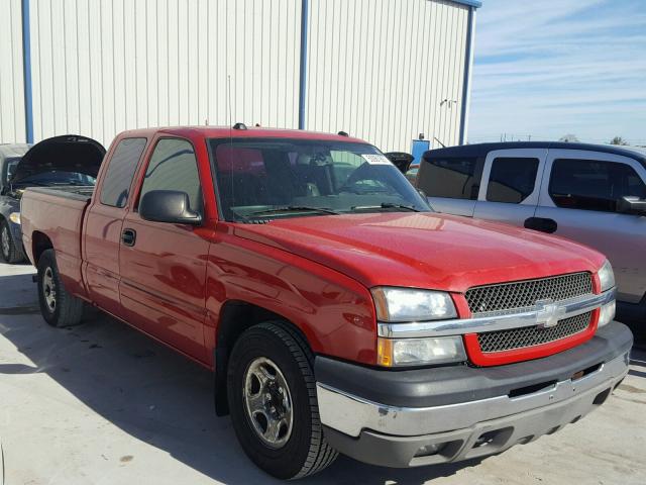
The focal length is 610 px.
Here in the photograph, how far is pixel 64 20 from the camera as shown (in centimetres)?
1358

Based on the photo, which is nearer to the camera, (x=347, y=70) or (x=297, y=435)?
(x=297, y=435)

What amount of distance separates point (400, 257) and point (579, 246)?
1.42m

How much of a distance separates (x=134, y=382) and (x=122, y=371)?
278mm

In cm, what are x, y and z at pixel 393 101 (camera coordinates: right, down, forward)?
(234, -469, 2019)

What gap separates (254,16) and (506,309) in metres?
15.4

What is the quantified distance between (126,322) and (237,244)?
1.72m

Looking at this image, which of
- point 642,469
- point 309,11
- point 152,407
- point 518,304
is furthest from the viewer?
point 309,11

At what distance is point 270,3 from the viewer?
16.7 meters

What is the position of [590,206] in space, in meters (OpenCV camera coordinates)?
(2.47, -0.33, 5.59)

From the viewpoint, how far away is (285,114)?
690 inches

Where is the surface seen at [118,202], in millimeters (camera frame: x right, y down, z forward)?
(-1515, -296, 4492)

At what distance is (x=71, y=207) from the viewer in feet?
16.8

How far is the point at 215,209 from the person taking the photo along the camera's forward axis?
138 inches

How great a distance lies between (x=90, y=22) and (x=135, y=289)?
11848 millimetres

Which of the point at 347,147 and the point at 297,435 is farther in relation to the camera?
the point at 347,147

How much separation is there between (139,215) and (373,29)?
16.9 meters

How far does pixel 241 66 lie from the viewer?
647 inches

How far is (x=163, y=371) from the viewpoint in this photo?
470 centimetres

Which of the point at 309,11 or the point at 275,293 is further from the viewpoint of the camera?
the point at 309,11

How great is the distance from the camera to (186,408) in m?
4.03

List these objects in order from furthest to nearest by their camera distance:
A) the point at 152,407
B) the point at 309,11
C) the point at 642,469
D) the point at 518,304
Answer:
the point at 309,11, the point at 152,407, the point at 642,469, the point at 518,304

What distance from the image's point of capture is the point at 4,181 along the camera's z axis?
897 cm
